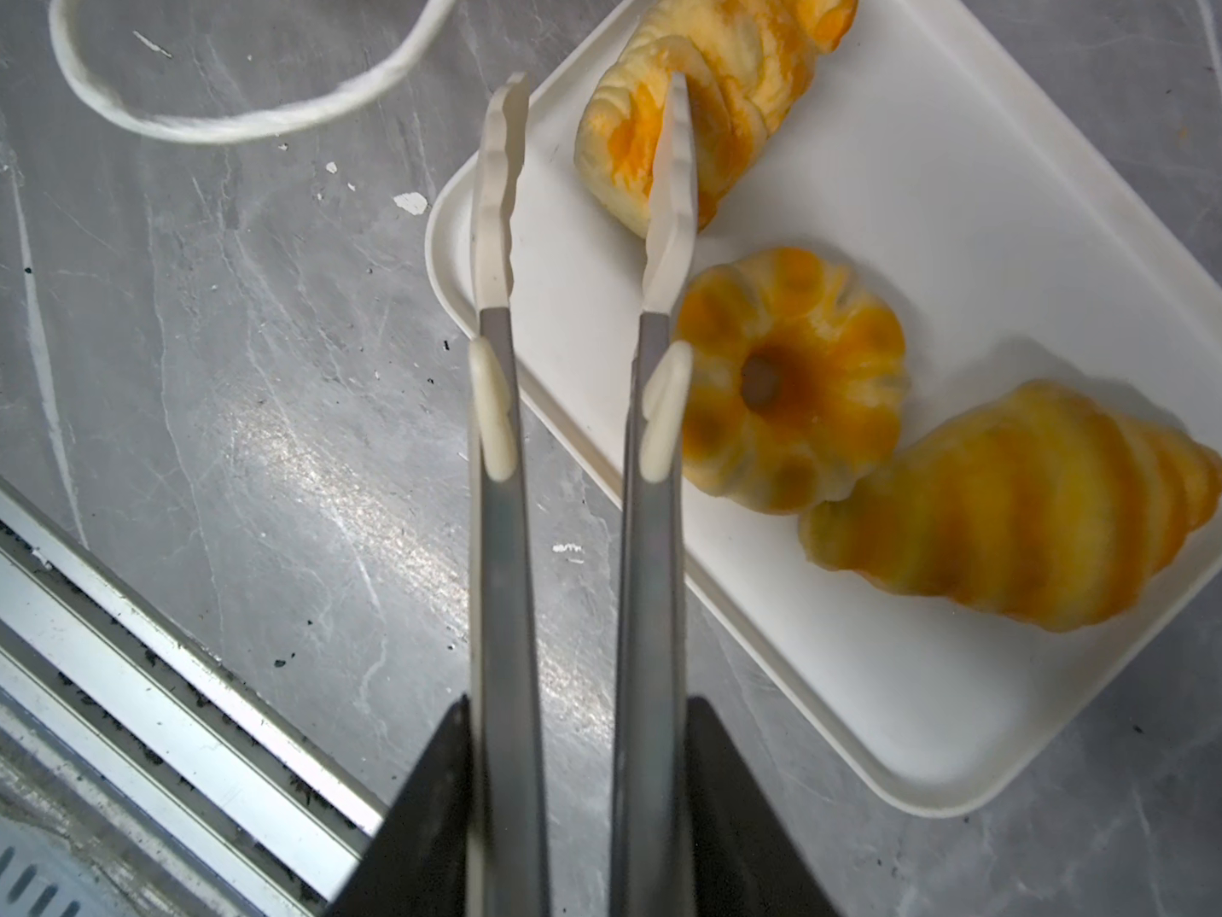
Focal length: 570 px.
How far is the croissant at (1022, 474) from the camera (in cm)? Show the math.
Physical span: about 7.9 cm
Edges: (974, 608), (1056, 384)
Span in the image = sqrt((1056 - 974)^2 + (608 - 384)^2) = 239 px
Depth = focal length * physical span / span in the image = 570 * 7.9 / 239 = 18.8 cm
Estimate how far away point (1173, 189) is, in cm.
23.4
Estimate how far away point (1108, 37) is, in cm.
23.5
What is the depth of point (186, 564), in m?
0.238
